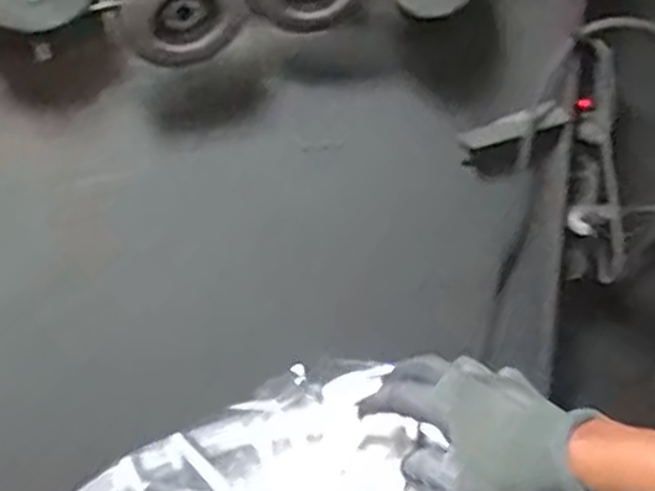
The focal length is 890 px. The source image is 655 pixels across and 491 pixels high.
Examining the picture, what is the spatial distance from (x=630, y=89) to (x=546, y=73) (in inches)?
6.51

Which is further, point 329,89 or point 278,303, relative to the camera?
point 278,303

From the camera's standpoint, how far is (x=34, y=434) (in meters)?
0.84

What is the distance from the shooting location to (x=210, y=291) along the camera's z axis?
0.90 metres

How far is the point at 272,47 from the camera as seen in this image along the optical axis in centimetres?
75.5

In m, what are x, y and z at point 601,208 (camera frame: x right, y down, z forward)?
(0.279, -0.037, 0.896)

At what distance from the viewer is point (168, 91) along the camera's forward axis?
76.0 centimetres

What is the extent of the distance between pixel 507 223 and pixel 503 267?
0.05m

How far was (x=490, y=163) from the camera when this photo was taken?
0.88 metres

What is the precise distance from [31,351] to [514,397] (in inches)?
18.69

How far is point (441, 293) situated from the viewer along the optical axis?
941mm

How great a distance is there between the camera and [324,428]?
0.73m

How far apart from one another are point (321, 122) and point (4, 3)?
30.7 centimetres

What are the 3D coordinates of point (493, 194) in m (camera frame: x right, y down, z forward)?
(0.170, -0.053, 0.903)

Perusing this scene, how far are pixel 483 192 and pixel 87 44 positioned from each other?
0.41m

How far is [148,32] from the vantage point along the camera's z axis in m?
0.64

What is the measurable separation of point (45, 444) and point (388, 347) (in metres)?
0.36

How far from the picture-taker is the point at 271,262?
90.1 cm

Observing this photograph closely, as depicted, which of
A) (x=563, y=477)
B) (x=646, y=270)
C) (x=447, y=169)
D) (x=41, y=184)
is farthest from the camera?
(x=646, y=270)

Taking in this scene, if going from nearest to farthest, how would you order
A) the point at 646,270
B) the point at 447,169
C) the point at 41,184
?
the point at 41,184 < the point at 447,169 < the point at 646,270

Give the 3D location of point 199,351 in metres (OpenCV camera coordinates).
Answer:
(-0.132, 0.109, 0.918)

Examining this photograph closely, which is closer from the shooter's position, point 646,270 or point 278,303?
point 278,303

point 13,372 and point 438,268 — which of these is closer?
point 13,372
